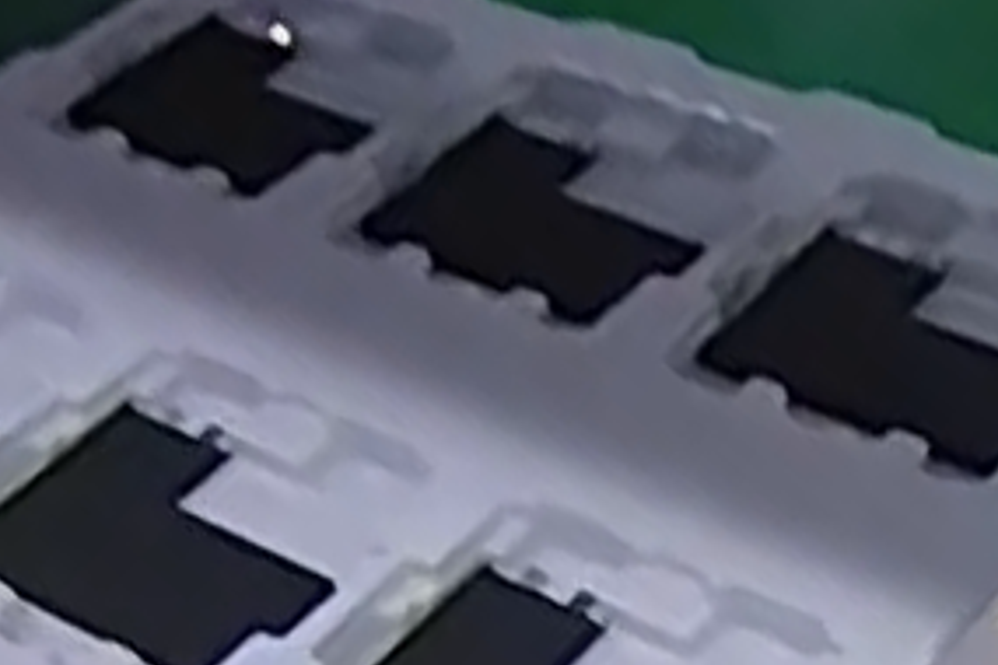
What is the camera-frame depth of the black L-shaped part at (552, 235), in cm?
55.9
